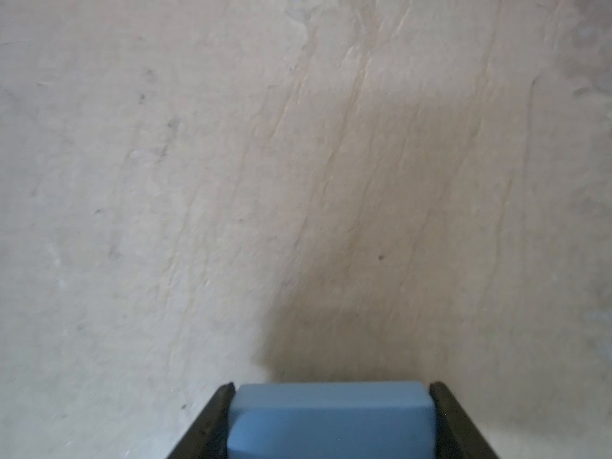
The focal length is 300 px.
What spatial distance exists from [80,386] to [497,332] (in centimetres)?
16.0

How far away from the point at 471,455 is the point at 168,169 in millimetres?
130

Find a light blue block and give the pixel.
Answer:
[332, 441]

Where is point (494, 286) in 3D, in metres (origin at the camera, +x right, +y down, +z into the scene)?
(0.068, 0.019, 0.102)

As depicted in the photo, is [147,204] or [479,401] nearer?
[479,401]

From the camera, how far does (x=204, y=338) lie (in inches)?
4.61

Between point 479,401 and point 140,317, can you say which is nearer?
point 479,401

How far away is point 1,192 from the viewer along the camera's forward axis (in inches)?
5.29

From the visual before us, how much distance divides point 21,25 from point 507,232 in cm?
21.4

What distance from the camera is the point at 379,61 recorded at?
0.113m

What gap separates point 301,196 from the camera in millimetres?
115

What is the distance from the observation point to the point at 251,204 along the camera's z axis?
0.118 m

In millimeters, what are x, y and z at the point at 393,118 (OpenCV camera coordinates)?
(34, -39, 111)

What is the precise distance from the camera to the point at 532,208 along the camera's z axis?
0.333 feet

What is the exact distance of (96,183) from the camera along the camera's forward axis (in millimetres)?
128

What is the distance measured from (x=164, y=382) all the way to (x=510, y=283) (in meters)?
0.133

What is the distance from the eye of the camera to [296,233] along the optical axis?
11.4 centimetres
